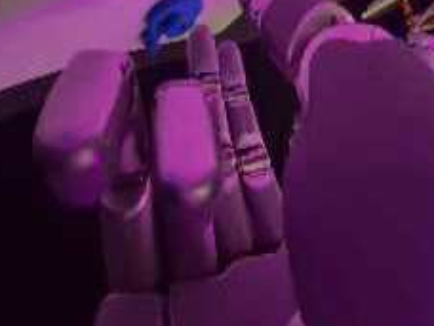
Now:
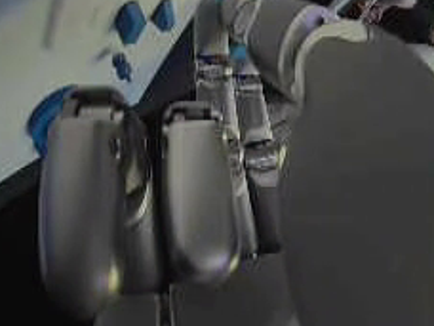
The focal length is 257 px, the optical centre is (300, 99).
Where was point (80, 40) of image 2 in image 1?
out of view
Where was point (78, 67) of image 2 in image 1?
out of view
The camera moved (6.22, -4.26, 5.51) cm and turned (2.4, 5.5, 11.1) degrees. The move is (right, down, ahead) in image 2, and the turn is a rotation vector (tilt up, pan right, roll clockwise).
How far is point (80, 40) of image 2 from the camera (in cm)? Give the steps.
Match in image 1: out of view, so can't triangulate
Depth by eye ≈ 14.7 cm
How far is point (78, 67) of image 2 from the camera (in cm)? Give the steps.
Match in image 1: out of view, so can't triangulate
Depth by eye ≈ 16.7 cm
